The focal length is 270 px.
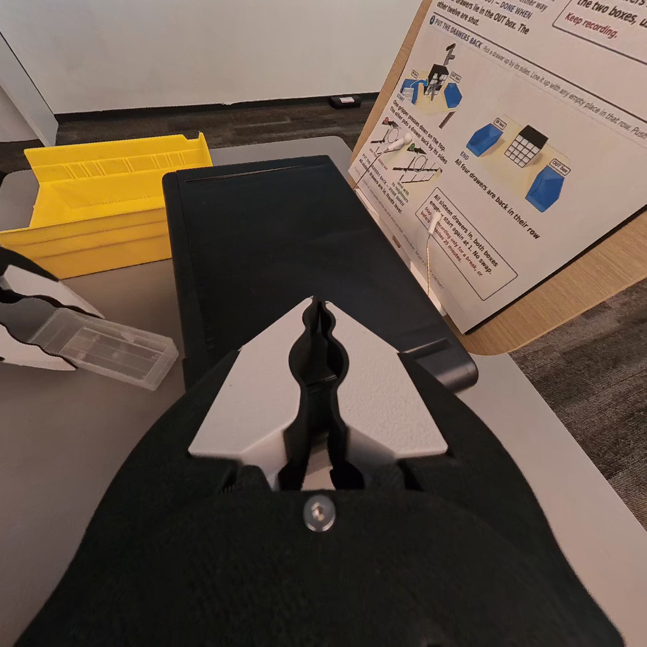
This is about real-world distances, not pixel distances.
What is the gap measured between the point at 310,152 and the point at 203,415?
764 mm

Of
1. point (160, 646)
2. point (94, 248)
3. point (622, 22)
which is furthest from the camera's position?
point (94, 248)

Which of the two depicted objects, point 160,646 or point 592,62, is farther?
point 592,62

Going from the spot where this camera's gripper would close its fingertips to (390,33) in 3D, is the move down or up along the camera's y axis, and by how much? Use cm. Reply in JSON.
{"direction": "up", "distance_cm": 252.9}

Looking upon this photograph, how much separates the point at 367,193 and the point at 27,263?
384mm

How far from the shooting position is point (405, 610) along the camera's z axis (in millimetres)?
40

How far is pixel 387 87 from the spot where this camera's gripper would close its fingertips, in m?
0.340

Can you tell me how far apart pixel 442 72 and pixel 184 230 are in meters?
0.291

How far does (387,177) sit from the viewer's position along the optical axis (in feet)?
1.093

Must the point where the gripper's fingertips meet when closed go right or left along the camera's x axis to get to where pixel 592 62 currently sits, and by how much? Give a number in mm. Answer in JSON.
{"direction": "right", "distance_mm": 177}

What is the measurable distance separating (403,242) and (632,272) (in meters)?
0.189

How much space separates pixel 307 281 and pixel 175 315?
1.022ft

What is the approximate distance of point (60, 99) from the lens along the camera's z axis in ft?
6.556

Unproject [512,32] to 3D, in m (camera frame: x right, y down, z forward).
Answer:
(0.149, -0.229, 0.214)

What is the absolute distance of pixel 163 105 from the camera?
2.221 m

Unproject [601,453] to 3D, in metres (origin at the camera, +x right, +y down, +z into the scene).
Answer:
(1.067, 0.497, 1.041)

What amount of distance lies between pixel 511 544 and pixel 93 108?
3.210 m

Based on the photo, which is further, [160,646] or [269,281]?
[269,281]

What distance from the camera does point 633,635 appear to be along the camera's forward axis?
10.20 inches

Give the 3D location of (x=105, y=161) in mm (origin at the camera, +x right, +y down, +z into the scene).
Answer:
(-384, -286, 479)

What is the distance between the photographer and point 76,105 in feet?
6.726

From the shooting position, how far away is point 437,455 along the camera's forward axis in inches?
2.51

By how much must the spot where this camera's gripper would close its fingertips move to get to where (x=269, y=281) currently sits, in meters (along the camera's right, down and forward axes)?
(-0.035, -0.015, 0.031)

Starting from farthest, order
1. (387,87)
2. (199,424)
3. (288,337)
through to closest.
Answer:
(387,87), (288,337), (199,424)

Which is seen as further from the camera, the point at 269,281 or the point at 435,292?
the point at 435,292

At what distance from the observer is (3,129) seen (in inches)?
73.49

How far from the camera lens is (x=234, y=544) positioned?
4.6cm
